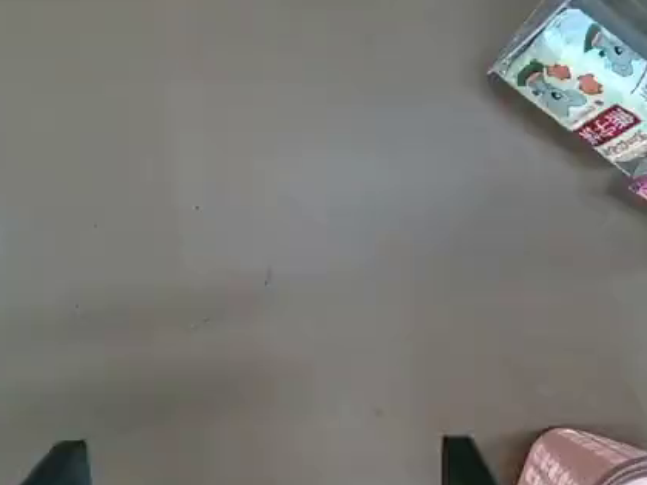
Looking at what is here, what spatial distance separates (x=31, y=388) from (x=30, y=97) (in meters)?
0.295

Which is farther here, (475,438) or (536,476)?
(475,438)

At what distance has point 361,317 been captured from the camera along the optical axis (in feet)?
2.005

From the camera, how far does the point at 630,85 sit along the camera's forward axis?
0.499m

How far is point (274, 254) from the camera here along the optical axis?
1.984 feet

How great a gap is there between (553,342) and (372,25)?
0.375 metres

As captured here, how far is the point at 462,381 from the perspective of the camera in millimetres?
618

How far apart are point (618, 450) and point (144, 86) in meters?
0.572

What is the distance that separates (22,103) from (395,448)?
517 millimetres

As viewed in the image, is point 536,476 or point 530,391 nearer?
point 536,476

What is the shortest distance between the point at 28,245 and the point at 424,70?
0.439 meters

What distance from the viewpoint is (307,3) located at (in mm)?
600

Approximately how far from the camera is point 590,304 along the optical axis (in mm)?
623

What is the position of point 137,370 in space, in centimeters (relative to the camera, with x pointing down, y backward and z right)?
(13.0, -60.1, -18.9)

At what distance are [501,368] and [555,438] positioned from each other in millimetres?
83

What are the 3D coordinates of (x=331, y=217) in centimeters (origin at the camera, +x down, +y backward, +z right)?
(-2.5, -60.7, 0.8)

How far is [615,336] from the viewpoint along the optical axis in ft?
2.050

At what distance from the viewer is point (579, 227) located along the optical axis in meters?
0.620

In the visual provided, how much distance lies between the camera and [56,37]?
588mm

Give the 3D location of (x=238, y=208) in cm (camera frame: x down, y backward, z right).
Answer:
(-3.4, -60.2, -8.7)
